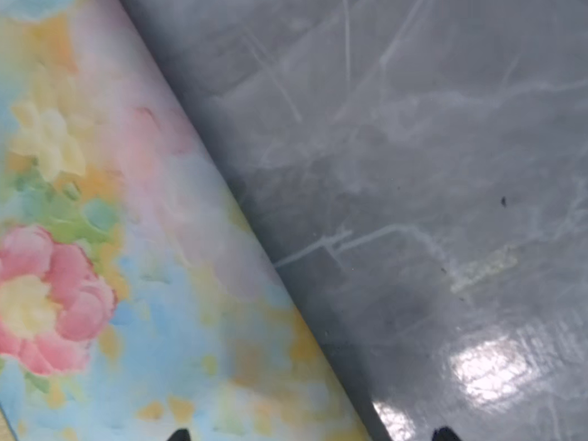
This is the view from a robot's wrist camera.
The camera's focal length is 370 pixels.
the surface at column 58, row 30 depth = 0.117 m
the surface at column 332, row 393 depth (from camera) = 0.116 m
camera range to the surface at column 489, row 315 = 0.106 m
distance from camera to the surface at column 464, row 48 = 0.102 m
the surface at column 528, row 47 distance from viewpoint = 0.099 m
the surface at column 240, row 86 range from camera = 0.113 m
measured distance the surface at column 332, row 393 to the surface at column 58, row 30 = 0.131 m
